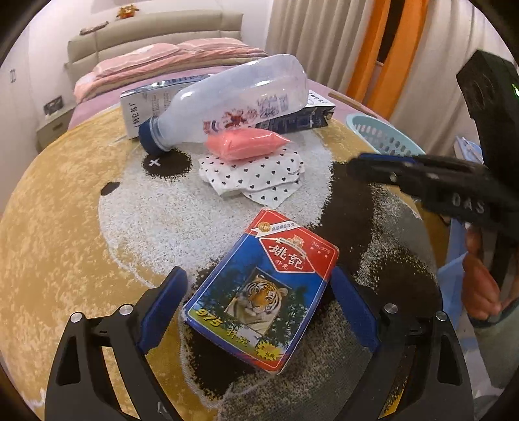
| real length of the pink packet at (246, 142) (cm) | 7 |
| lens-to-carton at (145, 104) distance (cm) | 17 |
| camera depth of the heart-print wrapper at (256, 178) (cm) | 17 |
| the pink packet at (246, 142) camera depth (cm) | 16 |
